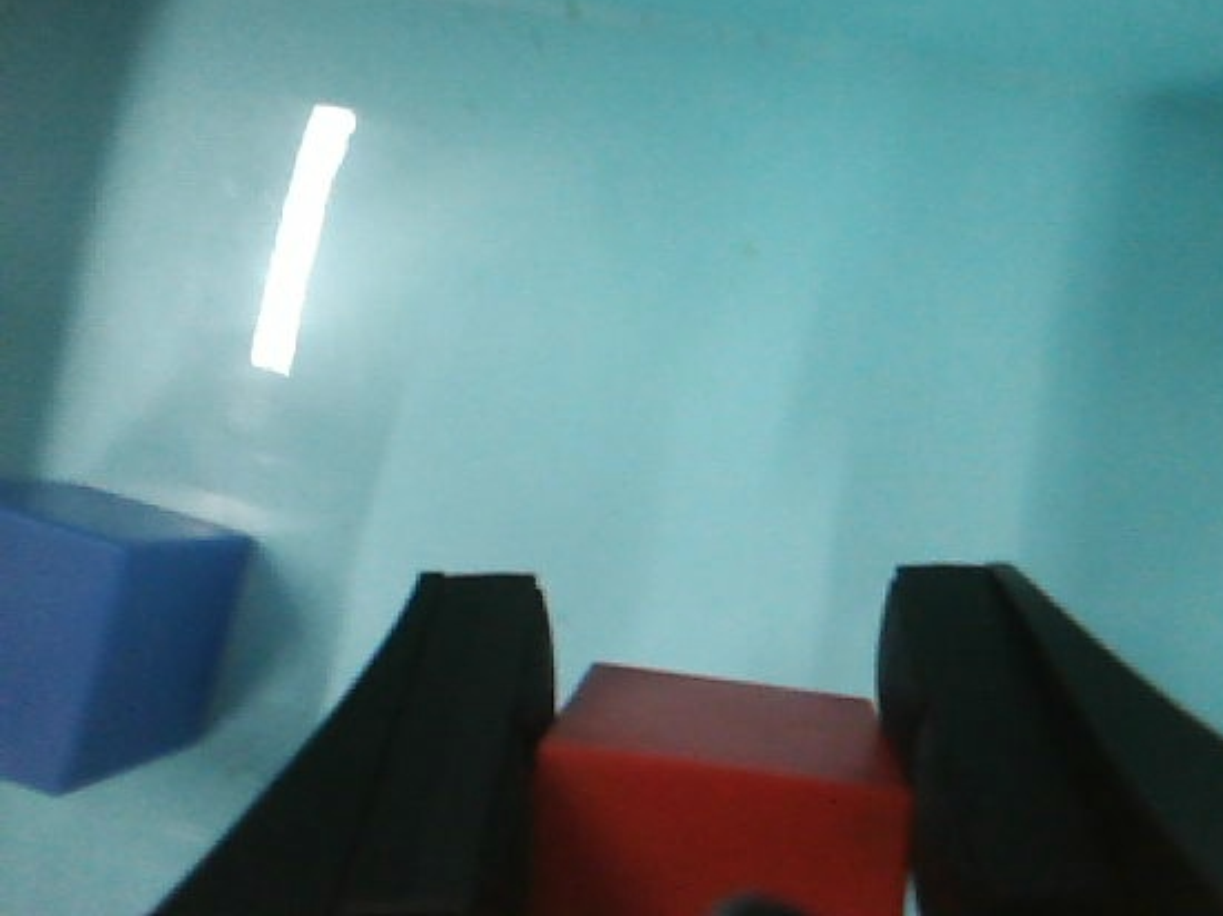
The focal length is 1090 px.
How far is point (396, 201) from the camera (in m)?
0.199
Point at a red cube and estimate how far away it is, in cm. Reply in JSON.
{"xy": [726, 792], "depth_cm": 8.6}
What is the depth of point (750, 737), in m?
0.094
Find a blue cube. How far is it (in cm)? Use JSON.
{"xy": [98, 639], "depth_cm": 15.7}
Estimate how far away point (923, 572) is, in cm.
10.4
